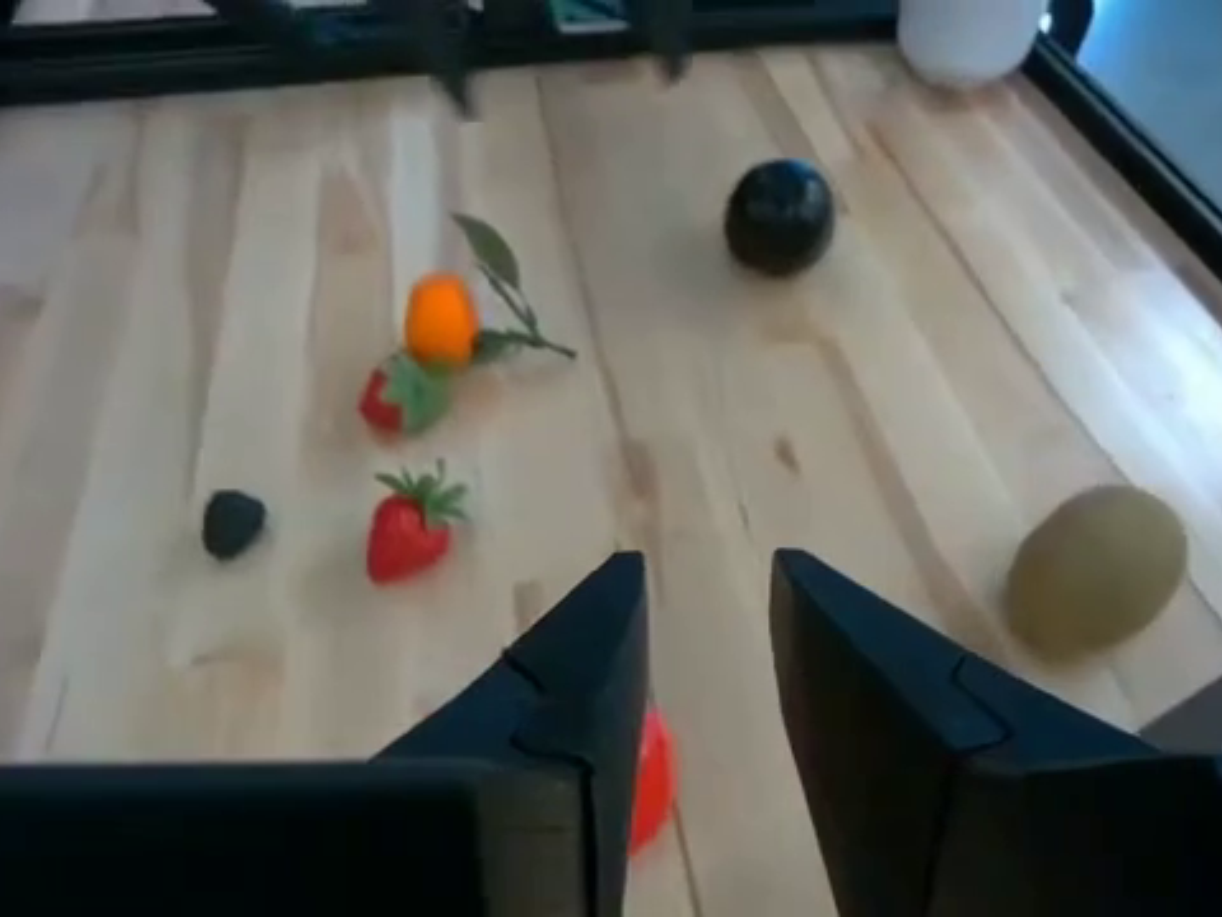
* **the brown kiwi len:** 7 centimeters
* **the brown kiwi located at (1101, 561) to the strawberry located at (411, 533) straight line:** 25 centimeters
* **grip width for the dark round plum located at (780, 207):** 5 centimeters
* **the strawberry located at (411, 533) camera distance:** 32 centimeters
